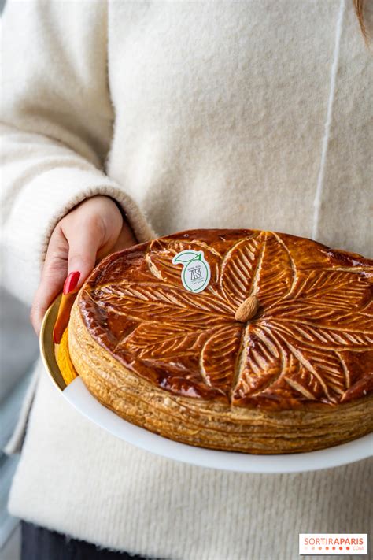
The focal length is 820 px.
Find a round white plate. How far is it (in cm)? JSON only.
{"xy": [212, 455], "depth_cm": 56.1}
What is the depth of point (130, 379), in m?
0.578
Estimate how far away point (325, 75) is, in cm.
71.4
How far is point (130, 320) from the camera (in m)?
0.613
